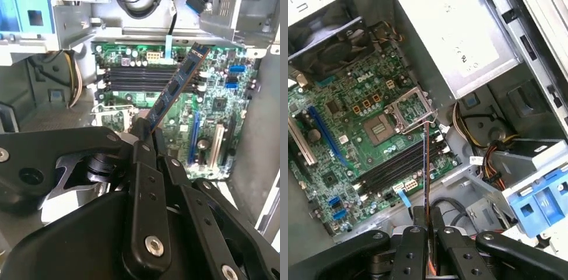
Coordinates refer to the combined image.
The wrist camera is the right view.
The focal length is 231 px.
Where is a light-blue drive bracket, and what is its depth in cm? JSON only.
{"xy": [547, 198], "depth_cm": 23.5}
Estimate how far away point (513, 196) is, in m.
0.237
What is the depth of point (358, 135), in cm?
37.6
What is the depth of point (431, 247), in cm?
12.4
